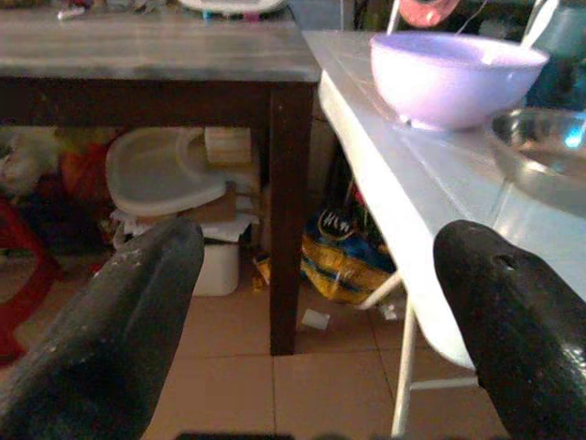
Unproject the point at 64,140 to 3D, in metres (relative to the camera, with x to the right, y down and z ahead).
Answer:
(-0.648, -0.219, 1.024)

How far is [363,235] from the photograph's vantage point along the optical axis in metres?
0.945

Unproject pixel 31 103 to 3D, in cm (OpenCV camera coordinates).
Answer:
(-35.4, -15.5, 49.1)

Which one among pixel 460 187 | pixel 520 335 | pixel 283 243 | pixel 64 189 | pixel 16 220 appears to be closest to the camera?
pixel 520 335

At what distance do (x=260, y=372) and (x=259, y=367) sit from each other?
0.013 metres

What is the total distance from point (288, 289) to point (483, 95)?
58.5cm

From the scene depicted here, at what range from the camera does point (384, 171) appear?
0.921ft

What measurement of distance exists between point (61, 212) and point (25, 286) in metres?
0.263

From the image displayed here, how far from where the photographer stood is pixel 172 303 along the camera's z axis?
77 millimetres

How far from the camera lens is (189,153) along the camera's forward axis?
108.1 cm

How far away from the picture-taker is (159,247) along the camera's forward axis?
0.250 ft

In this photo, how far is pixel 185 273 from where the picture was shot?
85mm

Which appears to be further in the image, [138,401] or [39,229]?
[39,229]

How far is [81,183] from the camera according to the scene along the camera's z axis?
1031mm

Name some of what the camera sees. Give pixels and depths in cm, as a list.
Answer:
- bowl (454, 78): 27.4 cm

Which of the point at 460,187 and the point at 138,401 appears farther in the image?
the point at 460,187

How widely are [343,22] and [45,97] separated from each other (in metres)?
0.753

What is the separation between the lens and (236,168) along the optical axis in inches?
42.36
